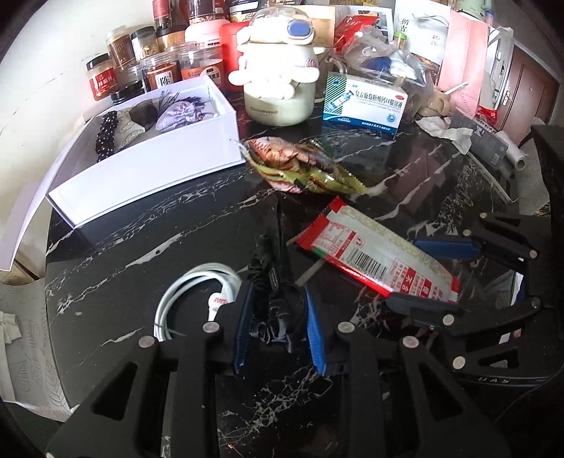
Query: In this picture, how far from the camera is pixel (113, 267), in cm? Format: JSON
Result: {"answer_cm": 14.9}
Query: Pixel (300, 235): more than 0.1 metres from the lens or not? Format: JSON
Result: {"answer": true}
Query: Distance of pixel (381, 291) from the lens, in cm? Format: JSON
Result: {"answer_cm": 13.7}
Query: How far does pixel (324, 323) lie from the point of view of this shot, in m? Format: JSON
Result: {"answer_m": 0.084}
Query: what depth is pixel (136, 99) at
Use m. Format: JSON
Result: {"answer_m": 0.272}
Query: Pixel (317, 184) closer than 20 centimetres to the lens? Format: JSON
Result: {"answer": true}
